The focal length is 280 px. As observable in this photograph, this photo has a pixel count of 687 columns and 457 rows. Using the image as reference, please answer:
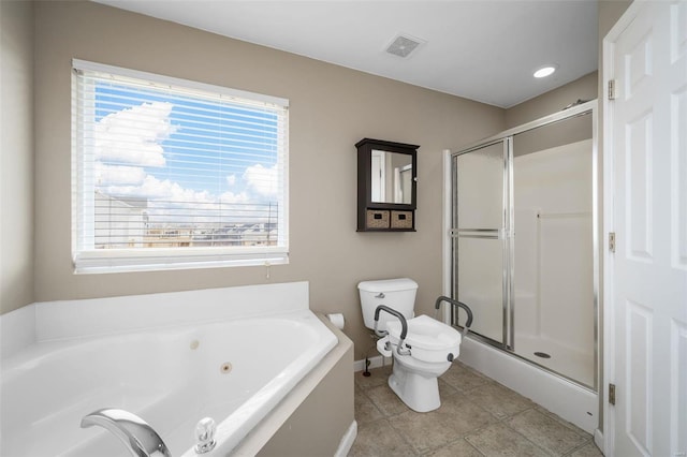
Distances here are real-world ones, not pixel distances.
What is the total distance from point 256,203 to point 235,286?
60 centimetres

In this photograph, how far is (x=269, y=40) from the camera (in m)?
1.92

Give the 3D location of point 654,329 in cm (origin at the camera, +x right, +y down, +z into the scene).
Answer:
(122, 40, 108)

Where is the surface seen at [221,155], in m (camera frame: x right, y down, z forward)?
(-0.84, -0.51, 1.90)

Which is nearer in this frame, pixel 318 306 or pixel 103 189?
pixel 103 189

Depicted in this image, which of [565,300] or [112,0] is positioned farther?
[565,300]

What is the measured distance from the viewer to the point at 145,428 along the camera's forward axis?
2.07ft

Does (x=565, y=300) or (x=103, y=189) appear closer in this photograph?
(x=103, y=189)

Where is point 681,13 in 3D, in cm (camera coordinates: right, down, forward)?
(120, -76, 98)

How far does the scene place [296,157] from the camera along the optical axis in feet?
6.75

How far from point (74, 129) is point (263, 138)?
1045 millimetres

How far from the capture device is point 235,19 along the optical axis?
173cm

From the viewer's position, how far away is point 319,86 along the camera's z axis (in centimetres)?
214

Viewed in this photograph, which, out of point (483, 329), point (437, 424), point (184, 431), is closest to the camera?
point (184, 431)

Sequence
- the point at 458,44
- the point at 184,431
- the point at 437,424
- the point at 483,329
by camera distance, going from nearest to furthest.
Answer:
the point at 184,431 → the point at 437,424 → the point at 458,44 → the point at 483,329

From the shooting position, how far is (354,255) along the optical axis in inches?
89.0

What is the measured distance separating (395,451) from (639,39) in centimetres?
222

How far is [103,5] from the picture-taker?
1.60 meters

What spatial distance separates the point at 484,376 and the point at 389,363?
0.76 meters

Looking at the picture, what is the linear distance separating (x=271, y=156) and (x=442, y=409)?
2087 mm

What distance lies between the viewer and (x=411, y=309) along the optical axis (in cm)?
224

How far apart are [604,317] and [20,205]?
299 cm

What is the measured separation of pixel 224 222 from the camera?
191 cm
